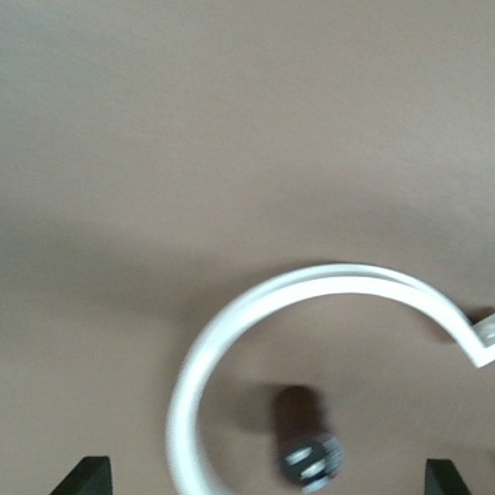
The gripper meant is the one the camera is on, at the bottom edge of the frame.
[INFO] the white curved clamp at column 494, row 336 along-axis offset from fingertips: 88 mm.
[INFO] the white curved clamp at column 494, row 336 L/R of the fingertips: Right.
